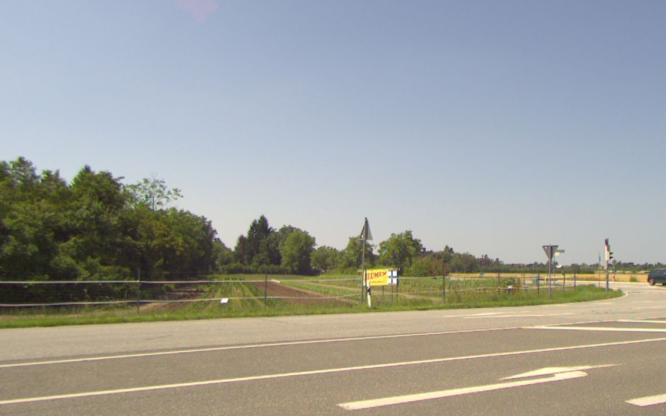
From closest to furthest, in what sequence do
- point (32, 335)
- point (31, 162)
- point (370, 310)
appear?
point (32, 335)
point (370, 310)
point (31, 162)

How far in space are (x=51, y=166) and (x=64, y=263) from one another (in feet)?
37.5

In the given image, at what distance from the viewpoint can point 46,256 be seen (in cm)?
4052

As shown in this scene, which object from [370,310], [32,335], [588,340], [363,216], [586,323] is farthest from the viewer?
[363,216]

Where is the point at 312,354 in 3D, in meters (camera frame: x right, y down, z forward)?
(-0.30, 2.08, 8.49)

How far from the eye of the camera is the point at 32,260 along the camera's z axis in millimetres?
39583

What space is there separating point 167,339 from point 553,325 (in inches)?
313

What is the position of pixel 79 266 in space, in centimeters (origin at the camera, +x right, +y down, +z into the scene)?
(-1748, 395, 4146)

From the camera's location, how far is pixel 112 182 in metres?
61.6

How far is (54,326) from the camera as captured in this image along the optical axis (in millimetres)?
13199

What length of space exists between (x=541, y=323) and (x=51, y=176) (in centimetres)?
4509

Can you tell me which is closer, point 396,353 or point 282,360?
point 282,360

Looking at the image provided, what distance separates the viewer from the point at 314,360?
800 cm

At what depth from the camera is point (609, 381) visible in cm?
677

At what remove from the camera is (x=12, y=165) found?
4757 centimetres

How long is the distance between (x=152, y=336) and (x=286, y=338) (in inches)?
98.0

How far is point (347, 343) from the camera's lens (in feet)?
31.2

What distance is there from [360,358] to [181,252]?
229ft

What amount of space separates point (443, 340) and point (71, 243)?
136 ft

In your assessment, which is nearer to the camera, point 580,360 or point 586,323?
point 580,360

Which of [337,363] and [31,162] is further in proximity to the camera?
[31,162]

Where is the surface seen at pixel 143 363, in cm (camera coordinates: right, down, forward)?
(-248, 197, 771)

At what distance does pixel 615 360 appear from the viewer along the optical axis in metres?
8.06
